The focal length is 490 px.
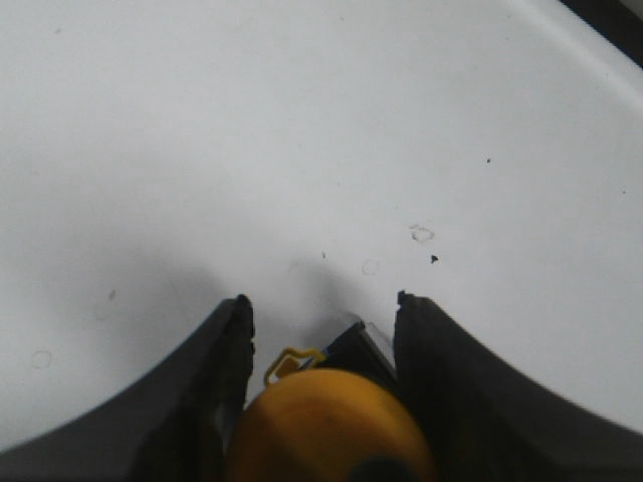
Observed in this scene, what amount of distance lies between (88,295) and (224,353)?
70 mm

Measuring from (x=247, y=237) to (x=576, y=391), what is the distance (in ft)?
0.453

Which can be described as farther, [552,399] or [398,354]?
[398,354]

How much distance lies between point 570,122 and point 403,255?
93mm

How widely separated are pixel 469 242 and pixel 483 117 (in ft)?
0.163

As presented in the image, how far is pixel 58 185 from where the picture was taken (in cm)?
15.2

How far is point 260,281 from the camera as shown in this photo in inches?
6.46

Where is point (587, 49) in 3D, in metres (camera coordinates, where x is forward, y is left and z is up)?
(0.211, -0.112, 0.072)

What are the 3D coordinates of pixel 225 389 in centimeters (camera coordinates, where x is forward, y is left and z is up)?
(10.1, 2.0, -3.5)

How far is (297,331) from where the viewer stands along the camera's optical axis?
16.5 cm

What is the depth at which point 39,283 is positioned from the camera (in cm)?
14.7

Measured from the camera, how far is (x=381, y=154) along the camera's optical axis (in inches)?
7.11

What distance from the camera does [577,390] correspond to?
0.623ft

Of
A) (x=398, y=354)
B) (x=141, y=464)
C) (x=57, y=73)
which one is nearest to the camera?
(x=141, y=464)

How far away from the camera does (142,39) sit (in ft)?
0.535

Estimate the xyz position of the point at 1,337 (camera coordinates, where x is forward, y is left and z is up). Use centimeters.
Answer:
(14.3, 9.2, -3.4)

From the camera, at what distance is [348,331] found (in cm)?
16.8

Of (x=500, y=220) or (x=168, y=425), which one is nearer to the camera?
(x=168, y=425)

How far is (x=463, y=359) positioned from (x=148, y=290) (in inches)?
4.06

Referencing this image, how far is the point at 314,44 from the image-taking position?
179mm

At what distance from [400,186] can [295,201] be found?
40 mm

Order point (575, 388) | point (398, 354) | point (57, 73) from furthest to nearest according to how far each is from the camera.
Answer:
point (575, 388) > point (57, 73) > point (398, 354)

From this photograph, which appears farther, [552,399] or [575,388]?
[575,388]
